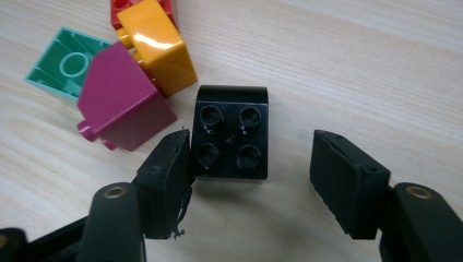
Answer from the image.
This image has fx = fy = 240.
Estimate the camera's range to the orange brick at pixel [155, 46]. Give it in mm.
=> approx. 100 millimetres
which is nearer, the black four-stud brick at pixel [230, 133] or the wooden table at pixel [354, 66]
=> the black four-stud brick
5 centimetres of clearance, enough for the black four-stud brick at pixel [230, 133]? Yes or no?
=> yes
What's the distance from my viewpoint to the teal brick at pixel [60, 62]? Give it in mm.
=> approx. 119 millimetres
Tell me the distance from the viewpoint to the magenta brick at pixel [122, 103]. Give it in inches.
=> approx. 4 inches
